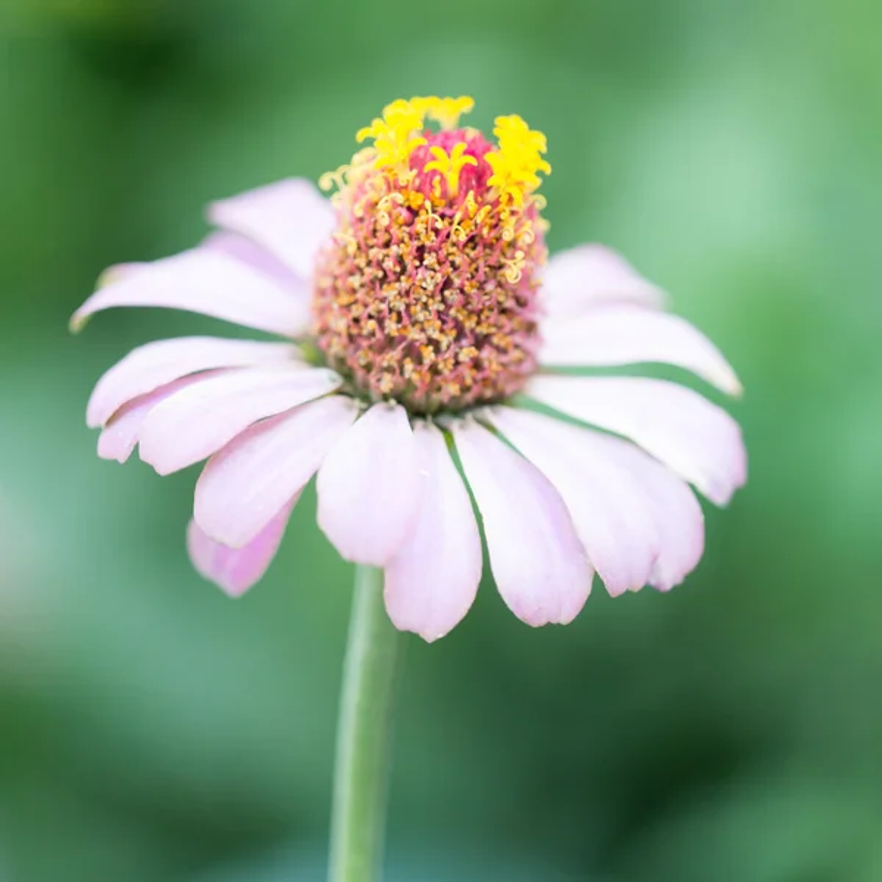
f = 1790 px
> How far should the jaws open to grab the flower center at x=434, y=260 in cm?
1.8
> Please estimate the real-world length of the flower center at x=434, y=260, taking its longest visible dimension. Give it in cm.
2.7
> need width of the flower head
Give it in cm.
5.7
